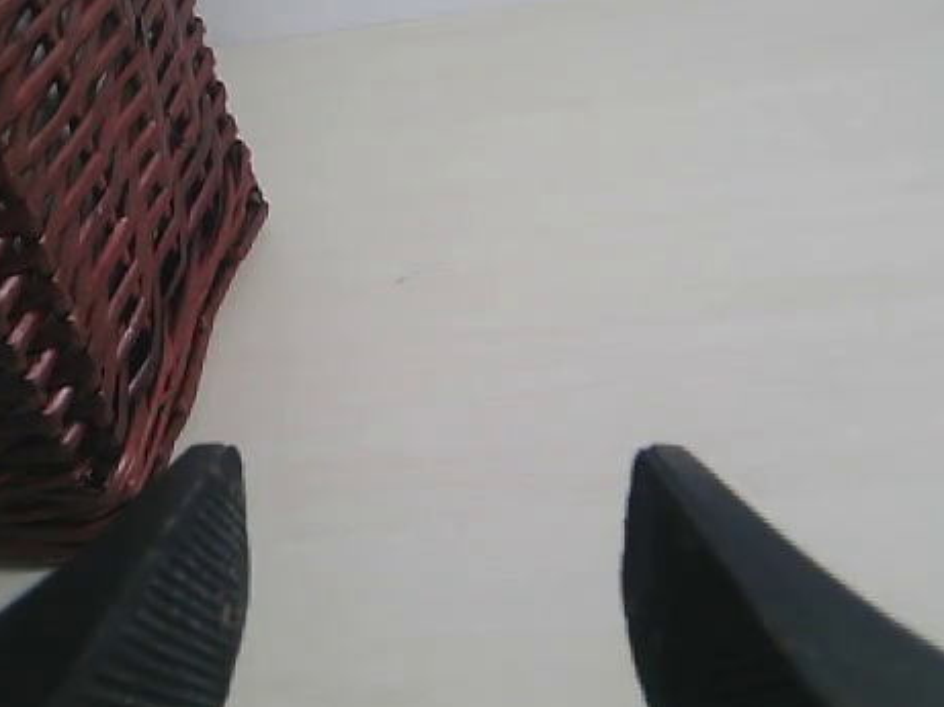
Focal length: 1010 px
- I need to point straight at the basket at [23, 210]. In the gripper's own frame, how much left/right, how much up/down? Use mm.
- 121 millimetres left, then 24 millimetres down
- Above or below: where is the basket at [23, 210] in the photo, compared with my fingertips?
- above
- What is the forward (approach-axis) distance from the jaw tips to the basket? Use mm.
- approximately 186 millimetres
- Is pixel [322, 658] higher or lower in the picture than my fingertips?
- lower
